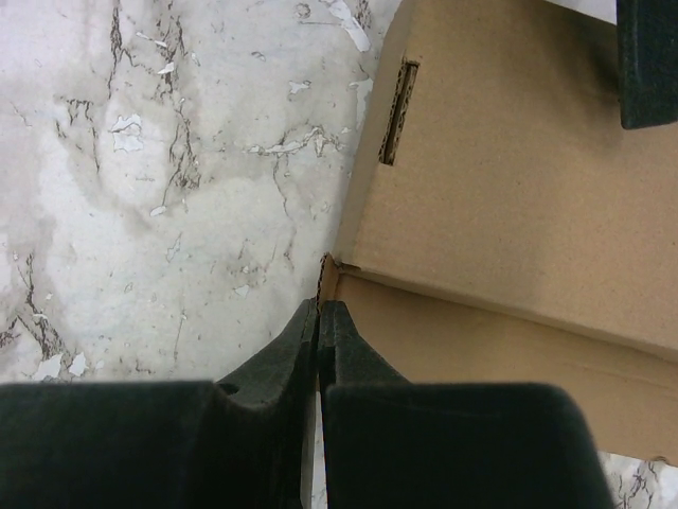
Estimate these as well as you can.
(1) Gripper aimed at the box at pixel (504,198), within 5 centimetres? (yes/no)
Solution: no
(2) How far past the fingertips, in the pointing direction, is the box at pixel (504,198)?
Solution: Roughly 0.005 metres.
